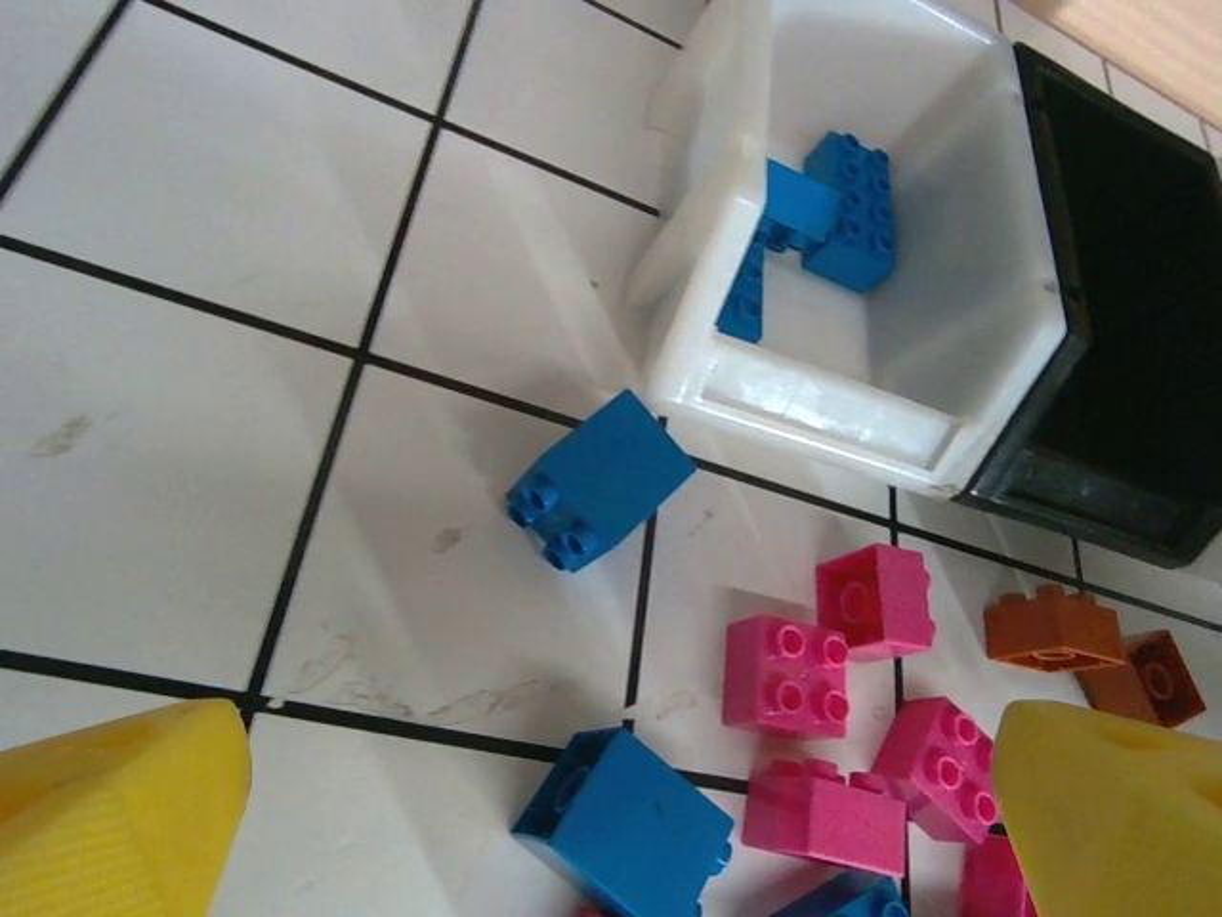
Prompt: What's the grasp width for the pink brick at (x=871, y=591)?
Response: Approximately 36mm

Prompt: Which one is deeper in the image, the blue lego at (x=613, y=820) or the blue brick at (x=850, y=883)?
Response: The blue brick

Prompt: What is the depth value of the pink brick at (x=871, y=591)?
Response: Approximately 235mm

Prompt: Taking depth into account, what's the distance between the blue brick at (x=850, y=883) and the blue lego at (x=613, y=820)?
Response: Approximately 88mm

